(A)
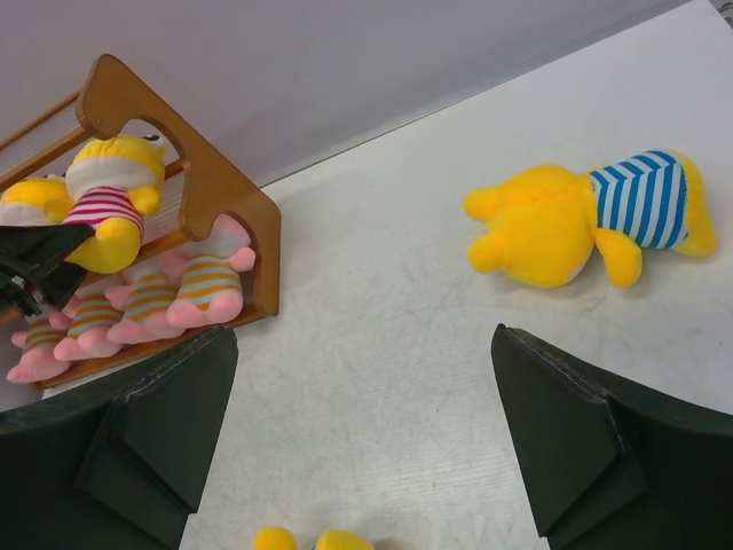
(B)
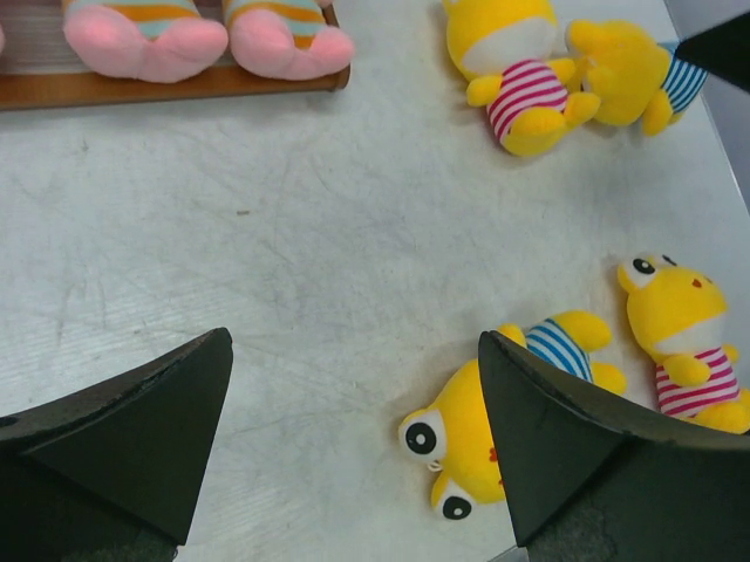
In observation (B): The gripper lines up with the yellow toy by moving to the right.
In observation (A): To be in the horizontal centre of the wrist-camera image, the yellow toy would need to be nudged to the left.
